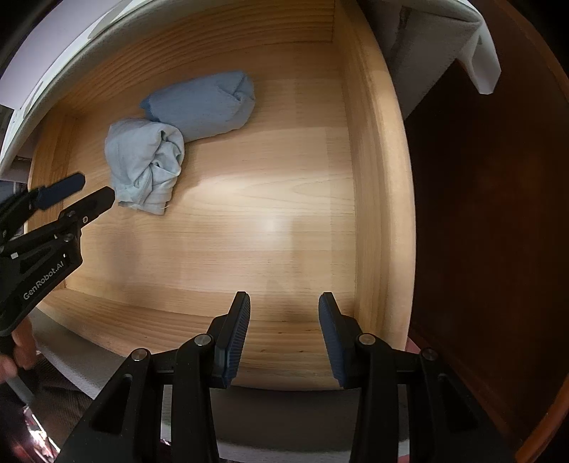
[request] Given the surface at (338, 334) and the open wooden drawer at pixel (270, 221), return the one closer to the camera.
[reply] the surface at (338, 334)
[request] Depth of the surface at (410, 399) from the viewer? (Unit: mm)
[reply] ~56 millimeters
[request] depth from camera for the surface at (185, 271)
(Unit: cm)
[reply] ~19.0 centimeters
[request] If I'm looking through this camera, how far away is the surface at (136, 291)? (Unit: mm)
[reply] ~198 millimeters
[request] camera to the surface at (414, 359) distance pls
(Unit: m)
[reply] ~0.067 meters
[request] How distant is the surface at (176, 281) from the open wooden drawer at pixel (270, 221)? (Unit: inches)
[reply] ~4.3 inches
